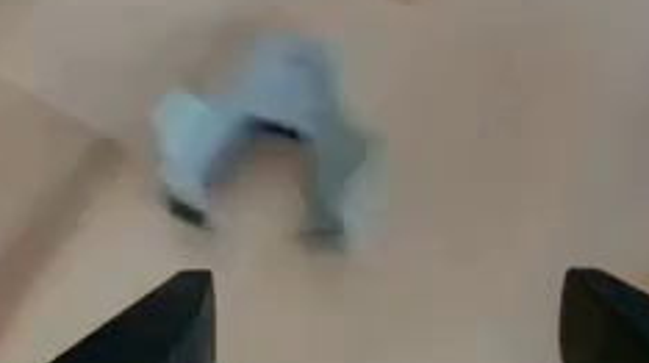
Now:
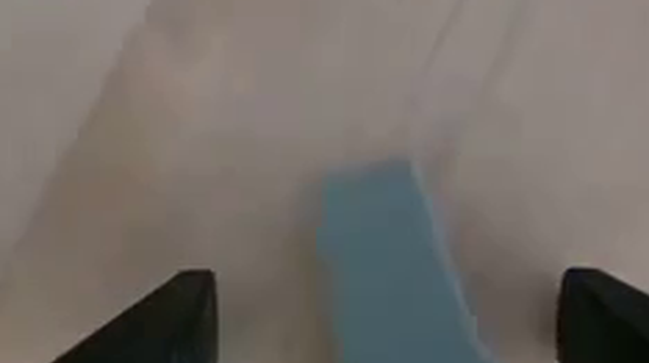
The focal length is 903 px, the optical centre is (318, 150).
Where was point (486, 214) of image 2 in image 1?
[394, 134]
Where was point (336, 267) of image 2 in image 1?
[322, 131]
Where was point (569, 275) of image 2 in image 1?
on the gripper
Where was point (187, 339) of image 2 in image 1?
on the gripper
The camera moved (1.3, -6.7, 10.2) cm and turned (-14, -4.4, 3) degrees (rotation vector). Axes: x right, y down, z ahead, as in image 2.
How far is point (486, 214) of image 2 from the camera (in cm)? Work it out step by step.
Same point in image 1: (394, 134)
Lens distortion: small
Without the rotation = (394, 134) rotated by (14, 4.4, -3) degrees = (462, -100)
Shift in y = -100 - 214 = -314 px
Pixels from centre = -100 - 150 = -250 px
Depth = (focal length × move down - pixels from centre × move ahead) / shift = (903 × (-6.7) - (-250) × 10.2) / (-314) = (-6050.1 - (-2550)) / (-314) = -3500.1 / (-314) = 11.1 cm
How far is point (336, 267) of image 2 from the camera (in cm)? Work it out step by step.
Same point in image 1: (322, 131)
Lens distortion: small
Without the rotation = (322, 131) rotated by (14, 4.4, -3) degrees = (386, -98)
Shift in y = -98 - 267 = -365 px
Pixels from centre = -98 - 150 = -248 px
Depth = (focal length × move down - pixels from centre × move ahead) / shift = (903 × (-6.7) - (-248) × 10.2) / (-365) = (-6050.1 - (-2529.6)) / (-365) = -3520.5 / (-365) = 9.6 cm
